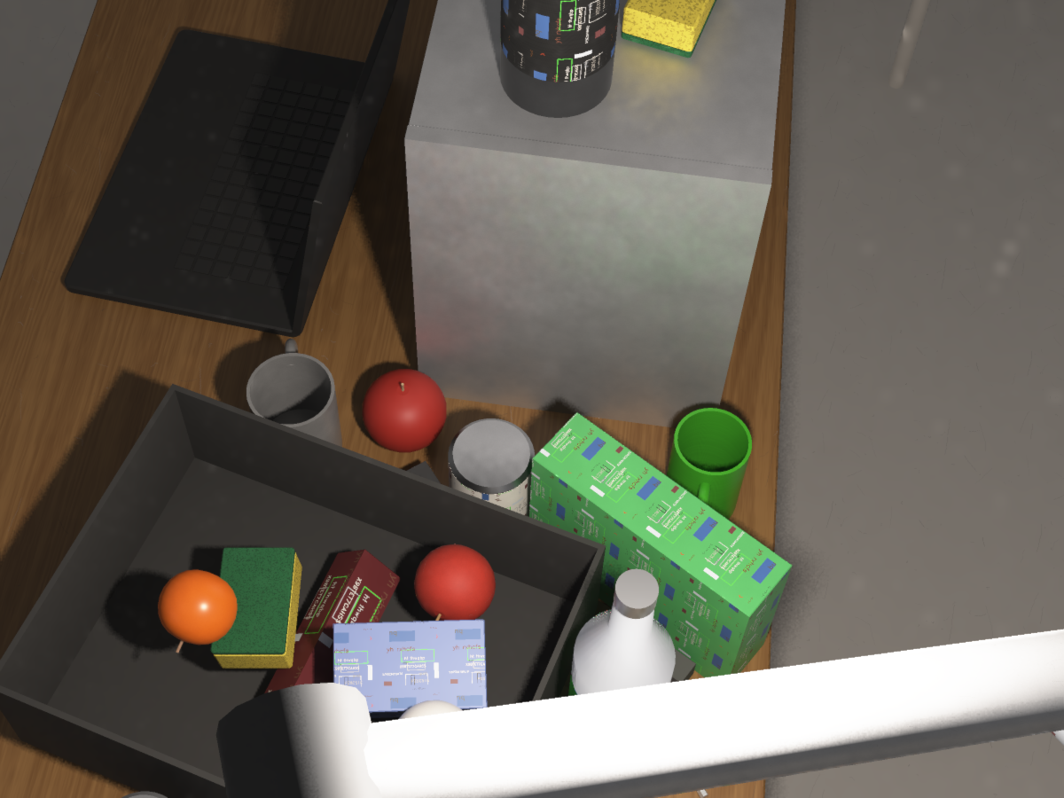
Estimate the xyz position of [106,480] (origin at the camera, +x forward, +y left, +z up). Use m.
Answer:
(1.512, 0.388, -0.074)

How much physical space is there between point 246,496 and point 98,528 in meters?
0.167

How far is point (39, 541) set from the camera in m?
1.477

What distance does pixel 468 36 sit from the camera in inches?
51.79

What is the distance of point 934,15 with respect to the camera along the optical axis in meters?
3.045

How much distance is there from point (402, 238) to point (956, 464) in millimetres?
1205

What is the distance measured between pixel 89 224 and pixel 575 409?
0.532m

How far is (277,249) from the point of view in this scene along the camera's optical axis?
1.638 m

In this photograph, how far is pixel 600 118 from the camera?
1.274 m

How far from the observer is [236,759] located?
65.7cm

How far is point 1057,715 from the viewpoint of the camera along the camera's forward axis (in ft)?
2.600

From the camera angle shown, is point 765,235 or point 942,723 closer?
point 942,723

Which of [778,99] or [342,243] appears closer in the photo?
[342,243]

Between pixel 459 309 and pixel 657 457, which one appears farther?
pixel 657 457

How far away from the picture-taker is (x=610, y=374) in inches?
58.84

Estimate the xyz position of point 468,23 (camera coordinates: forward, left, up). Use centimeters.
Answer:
(132.3, 5.1, 30.0)

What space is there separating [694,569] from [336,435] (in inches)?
14.84
